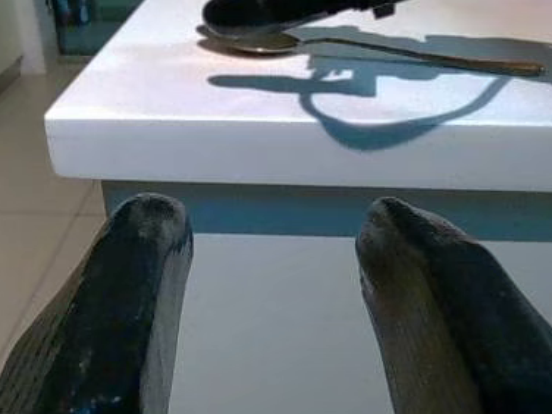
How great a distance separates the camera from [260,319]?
36.3 centimetres

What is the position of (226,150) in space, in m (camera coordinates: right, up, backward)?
(-0.024, 0.027, -0.284)

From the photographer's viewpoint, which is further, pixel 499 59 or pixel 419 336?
pixel 499 59

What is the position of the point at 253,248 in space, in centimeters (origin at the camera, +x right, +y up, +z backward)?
(-1.4, -2.4, -33.7)

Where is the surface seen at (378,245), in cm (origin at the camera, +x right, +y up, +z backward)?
(1.6, -0.6, -9.6)

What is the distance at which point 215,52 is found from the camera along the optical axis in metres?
0.35

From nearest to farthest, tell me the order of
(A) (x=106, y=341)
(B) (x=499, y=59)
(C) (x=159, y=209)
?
1. (A) (x=106, y=341)
2. (C) (x=159, y=209)
3. (B) (x=499, y=59)

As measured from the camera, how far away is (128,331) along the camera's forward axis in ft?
0.20

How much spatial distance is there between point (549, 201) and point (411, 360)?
0.26 meters

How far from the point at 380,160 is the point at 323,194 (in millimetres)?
42

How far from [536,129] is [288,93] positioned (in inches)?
4.58

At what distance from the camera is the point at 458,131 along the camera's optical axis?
0.28 m

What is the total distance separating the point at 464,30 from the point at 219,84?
185 mm

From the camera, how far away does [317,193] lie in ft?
1.03

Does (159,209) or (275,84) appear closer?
(159,209)

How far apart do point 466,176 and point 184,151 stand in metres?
0.14

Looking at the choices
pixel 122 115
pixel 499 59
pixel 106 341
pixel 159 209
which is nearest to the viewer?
pixel 106 341

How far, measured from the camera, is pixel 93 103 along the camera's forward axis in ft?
0.95

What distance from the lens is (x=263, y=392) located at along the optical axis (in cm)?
39.7

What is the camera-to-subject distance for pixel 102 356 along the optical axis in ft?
0.20

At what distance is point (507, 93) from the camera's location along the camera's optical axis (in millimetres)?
305

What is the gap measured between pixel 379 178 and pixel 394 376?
0.21 metres

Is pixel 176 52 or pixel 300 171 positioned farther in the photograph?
pixel 176 52
